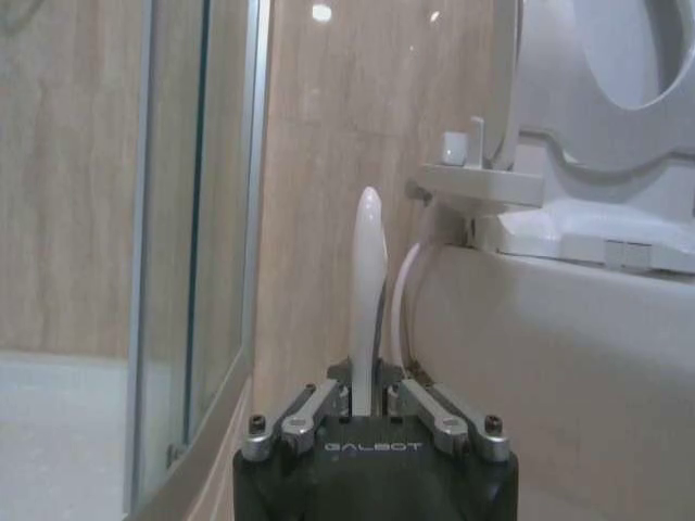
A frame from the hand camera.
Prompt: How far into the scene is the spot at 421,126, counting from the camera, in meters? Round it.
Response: 0.89 meters

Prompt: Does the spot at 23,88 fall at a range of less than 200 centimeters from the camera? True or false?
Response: true

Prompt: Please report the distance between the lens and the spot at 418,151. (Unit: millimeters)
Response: 892 millimeters

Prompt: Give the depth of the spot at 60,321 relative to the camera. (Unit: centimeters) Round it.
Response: 81 centimeters

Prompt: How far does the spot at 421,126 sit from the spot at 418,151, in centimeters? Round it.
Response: 5 centimeters

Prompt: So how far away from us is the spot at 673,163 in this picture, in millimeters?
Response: 587 millimeters

